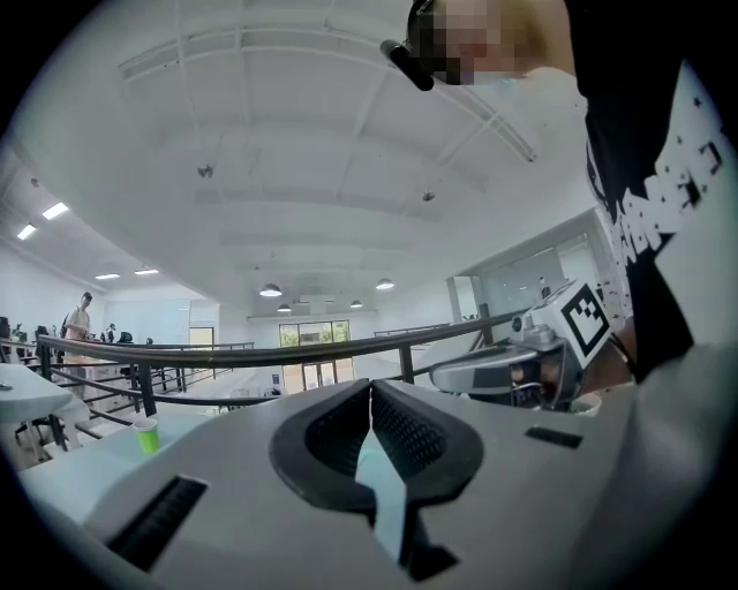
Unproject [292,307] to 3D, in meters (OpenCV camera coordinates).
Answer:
(-3.034, 0.446, 6.555)

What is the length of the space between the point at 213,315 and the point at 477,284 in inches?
342.47

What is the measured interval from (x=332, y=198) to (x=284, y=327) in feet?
16.72

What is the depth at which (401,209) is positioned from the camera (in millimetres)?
4017

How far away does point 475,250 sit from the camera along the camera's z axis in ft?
12.51

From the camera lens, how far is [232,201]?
108.34 inches

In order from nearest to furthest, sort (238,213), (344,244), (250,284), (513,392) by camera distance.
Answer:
(513,392) → (238,213) → (344,244) → (250,284)

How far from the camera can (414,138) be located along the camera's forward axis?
2155 mm

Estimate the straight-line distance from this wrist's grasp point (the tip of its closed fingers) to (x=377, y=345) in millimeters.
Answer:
819

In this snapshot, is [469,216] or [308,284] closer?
[469,216]

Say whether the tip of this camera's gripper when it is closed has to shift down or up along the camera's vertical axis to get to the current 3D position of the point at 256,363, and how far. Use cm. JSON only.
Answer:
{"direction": "down", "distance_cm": 24.5}

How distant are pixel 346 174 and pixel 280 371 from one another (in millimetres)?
7963

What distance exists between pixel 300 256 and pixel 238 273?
2.29 metres

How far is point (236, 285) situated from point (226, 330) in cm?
150.7

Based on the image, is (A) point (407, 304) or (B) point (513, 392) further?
(A) point (407, 304)

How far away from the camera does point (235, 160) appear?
77.87 inches

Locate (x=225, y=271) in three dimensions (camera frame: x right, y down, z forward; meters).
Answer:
(-4.104, -0.698, 4.153)

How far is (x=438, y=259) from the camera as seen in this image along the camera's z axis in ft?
16.24

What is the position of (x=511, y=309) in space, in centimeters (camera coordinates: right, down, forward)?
(459.8, 44.3, 477.6)

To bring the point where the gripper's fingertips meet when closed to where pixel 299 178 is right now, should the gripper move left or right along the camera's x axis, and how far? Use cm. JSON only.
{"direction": "left", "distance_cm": 130.6}

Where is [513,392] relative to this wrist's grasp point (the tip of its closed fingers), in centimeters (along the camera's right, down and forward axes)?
(14.1, 4.7, 2.7)

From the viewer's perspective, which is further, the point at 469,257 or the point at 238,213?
the point at 469,257

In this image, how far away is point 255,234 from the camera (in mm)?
3969

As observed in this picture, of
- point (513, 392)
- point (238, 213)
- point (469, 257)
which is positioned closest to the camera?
point (513, 392)

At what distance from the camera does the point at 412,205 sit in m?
3.90

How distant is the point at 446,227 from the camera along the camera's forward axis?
445.1cm

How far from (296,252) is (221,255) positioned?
2127mm
